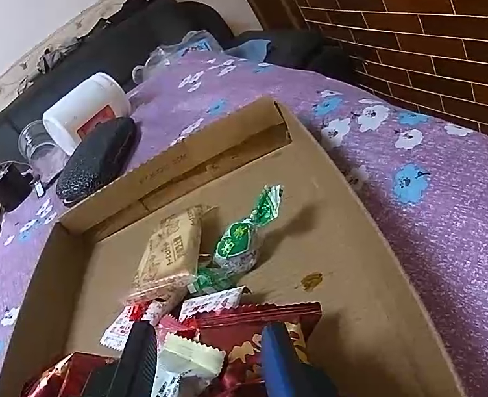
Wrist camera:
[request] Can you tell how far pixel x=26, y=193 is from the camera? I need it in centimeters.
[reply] That's 56.0 centimeters.
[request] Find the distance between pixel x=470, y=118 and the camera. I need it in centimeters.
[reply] Roughly 82.3 centimeters.
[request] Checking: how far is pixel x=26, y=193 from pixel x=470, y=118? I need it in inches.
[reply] About 36.8 inches.
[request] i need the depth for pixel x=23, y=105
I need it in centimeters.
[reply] That's 139.8 centimeters.
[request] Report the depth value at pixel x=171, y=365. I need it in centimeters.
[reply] Around 14.3 centimeters.
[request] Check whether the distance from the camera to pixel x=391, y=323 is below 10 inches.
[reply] Yes
